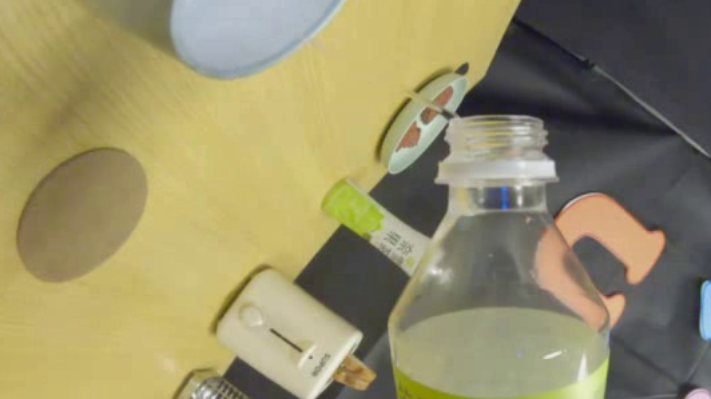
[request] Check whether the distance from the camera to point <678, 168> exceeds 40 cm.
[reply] Yes.
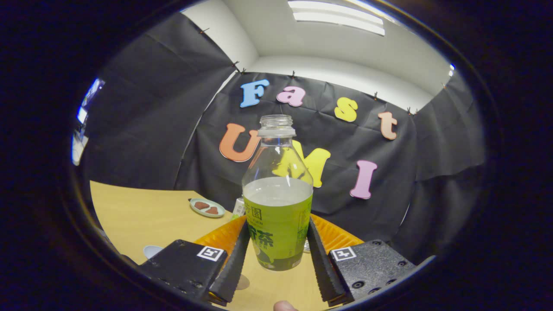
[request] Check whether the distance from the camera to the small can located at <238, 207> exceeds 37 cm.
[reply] Yes.
